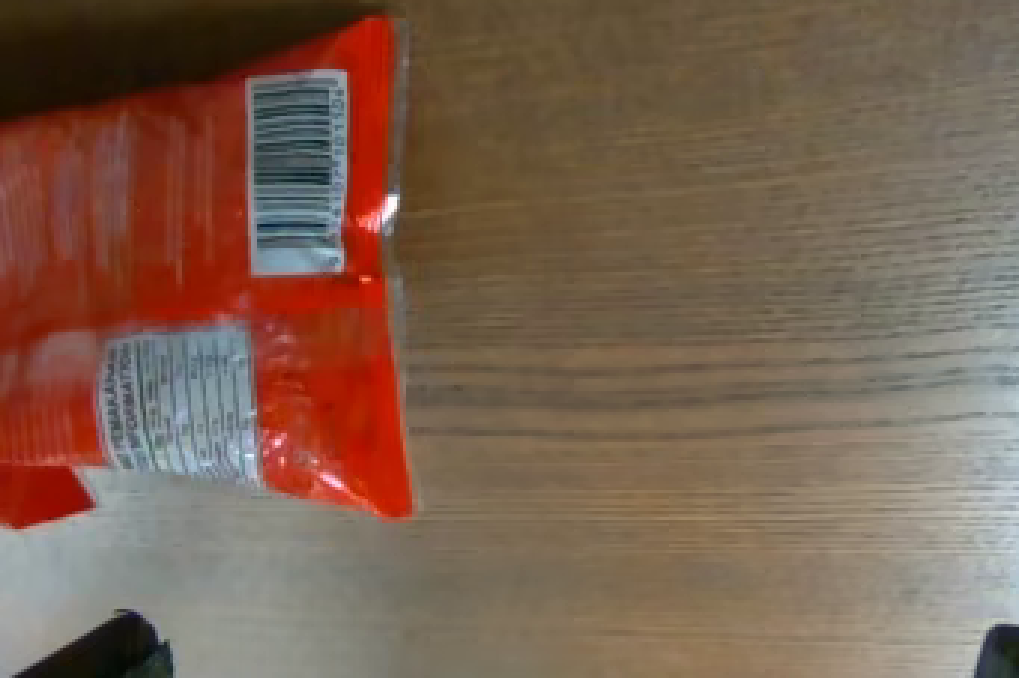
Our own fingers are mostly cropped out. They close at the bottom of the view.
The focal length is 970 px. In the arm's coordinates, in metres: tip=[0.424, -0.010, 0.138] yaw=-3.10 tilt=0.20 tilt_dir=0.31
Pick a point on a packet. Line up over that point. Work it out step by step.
Packet: pixel (132, 291)
Going straight down, the gripper lands at: (690, 181)
Gap right in the image ≈ -0.126 m
Gap up in the image ≈ -0.025 m
Image right, in the arm's axes = (cos(yaw), sin(yaw)) = (cos(-3.10), sin(-3.10)) = (-0.999, -0.042)
Image up, in the arm's axes = (-sin(yaw), cos(yaw)) = (0.042, -0.999)
Move = gap right · image right + gap up · image up = -0.126 · (-0.999, -0.042) + (-0.025) · (0.042, -0.999) = (0.125, 0.030) m
Goal = tip + move = (0.424, -0.010) + (0.125, 0.030) = (0.549, 0.020) m
Distance to move = √(0.125² + 0.030²) = 0.129 m
Already lined up (within 0.02 m)? 0.129 ≥ 0.02, so no
